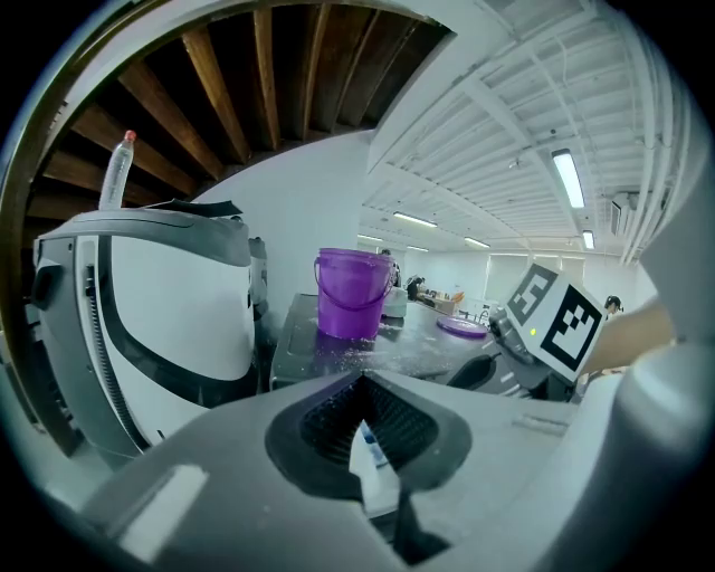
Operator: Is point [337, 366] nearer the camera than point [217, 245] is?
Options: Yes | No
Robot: Yes
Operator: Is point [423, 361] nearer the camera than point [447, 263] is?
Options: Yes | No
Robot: Yes
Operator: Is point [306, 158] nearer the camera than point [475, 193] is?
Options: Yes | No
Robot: Yes
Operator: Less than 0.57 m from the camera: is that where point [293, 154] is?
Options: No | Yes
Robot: No
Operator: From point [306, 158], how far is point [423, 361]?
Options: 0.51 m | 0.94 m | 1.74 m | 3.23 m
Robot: 1.74 m
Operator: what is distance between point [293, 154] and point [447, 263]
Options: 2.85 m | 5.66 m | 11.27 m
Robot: 5.66 m
